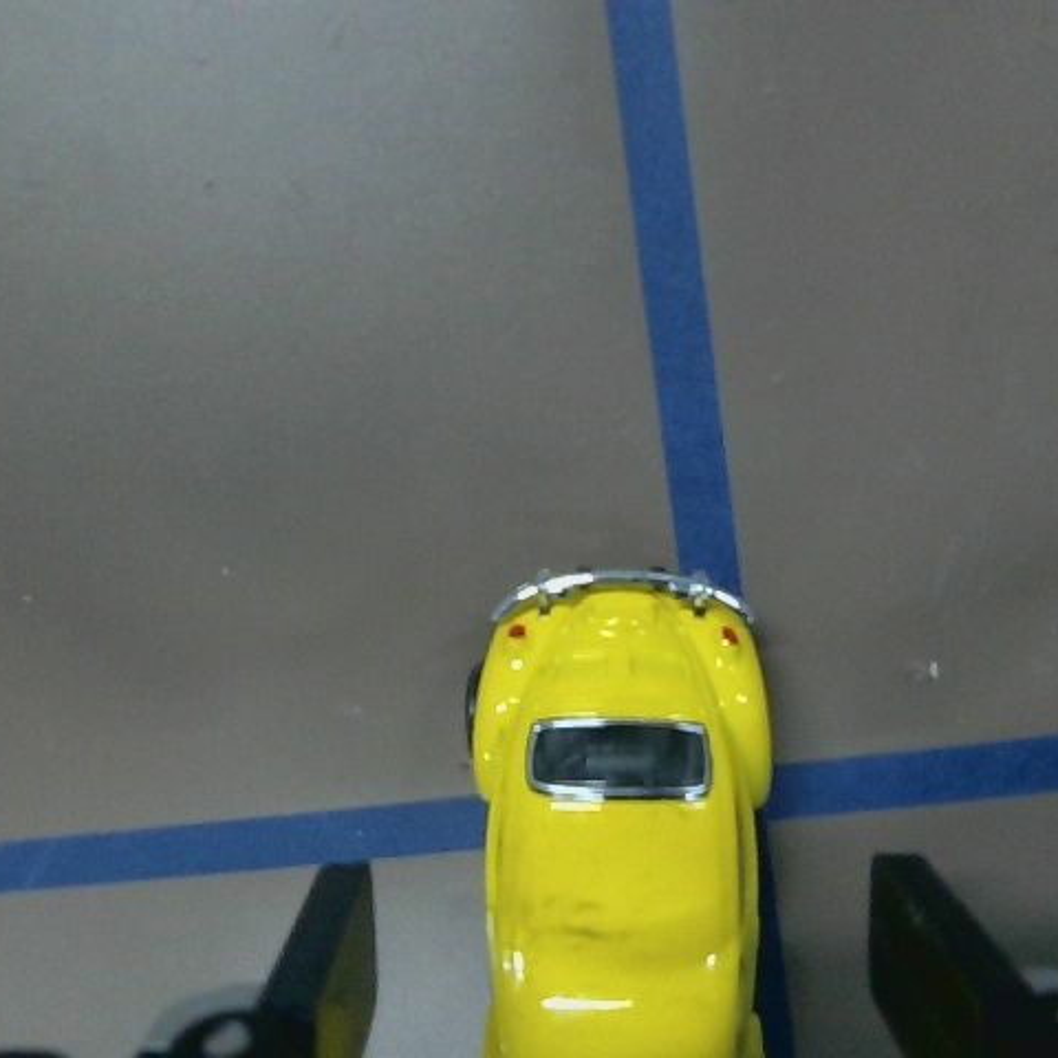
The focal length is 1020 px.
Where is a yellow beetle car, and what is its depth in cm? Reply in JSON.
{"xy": [618, 699], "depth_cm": 15.5}
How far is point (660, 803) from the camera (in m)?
0.150
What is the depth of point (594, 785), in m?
0.151
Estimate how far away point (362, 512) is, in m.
0.181
